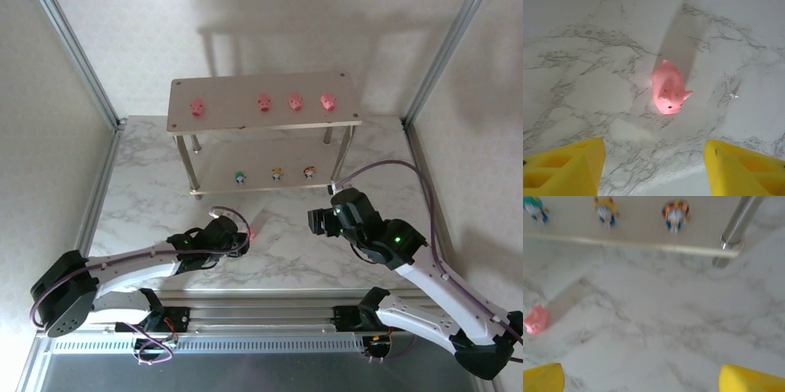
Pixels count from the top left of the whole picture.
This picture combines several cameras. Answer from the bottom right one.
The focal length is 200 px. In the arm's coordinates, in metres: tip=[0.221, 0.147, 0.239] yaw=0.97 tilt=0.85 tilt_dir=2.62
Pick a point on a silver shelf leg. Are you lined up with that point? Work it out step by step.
Silver shelf leg: pixel (741, 211)
Spot straight below the gripper: (654, 381)
Error right in the image ≈ 0.111 m
Error up in the image ≈ 0.188 m
Image right, in the arm's axes = (cos(yaw), sin(yaw)) = (cos(0.97), sin(0.97)) = (0.565, 0.825)
Image up, in the arm's axes = (-sin(yaw), cos(yaw)) = (-0.825, 0.565)
Move = error right × image right + error up × image up = 0.111 × (0.565, 0.825) + 0.188 × (-0.825, 0.565) = (-0.092, 0.198) m
Target = tip + move = (0.221, 0.147) + (-0.092, 0.198) = (0.129, 0.345) m
Distance to move = √((-0.092)² + 0.198²) = 0.218 m
Lined up (within 0.02 m)? 0.218 ≥ 0.02, so no
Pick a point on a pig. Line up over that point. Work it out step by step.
Pig: pixel (535, 319)
Spot straight below the gripper: (654, 381)
Error right in the image ≈ -0.189 m
Error up in the image ≈ 0.092 m
Image right, in the arm's axes = (cos(yaw), sin(yaw)) = (cos(0.97), sin(0.97)) = (0.565, 0.825)
Image up, in the arm's axes = (-sin(yaw), cos(yaw)) = (-0.825, 0.565)
Move = error right × image right + error up × image up = -0.189 × (0.565, 0.825) + 0.092 × (-0.825, 0.565) = (-0.183, -0.104) m
Target = tip + move = (0.221, 0.147) + (-0.183, -0.104) = (0.038, 0.043) m
Distance to move = √((-0.183)² + (-0.104)²) = 0.210 m
Lined up before moving (within 0.02 m)? 0.210 ≥ 0.02, so no
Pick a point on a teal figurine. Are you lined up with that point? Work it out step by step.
Teal figurine: pixel (533, 205)
Spot straight below the gripper: (654, 381)
Error right in the image ≈ -0.180 m
Error up in the image ≈ 0.250 m
Image right, in the arm's axes = (cos(yaw), sin(yaw)) = (cos(0.97), sin(0.97)) = (0.565, 0.825)
Image up, in the arm's axes = (-sin(yaw), cos(yaw)) = (-0.825, 0.565)
Move = error right × image right + error up × image up = -0.180 × (0.565, 0.825) + 0.250 × (-0.825, 0.565) = (-0.308, -0.007) m
Target = tip + move = (0.221, 0.147) + (-0.308, -0.007) = (-0.087, 0.140) m
Distance to move = √((-0.308)² + (-0.007)²) = 0.308 m
Lined up (within 0.02 m)? 0.308 ≥ 0.02, so no
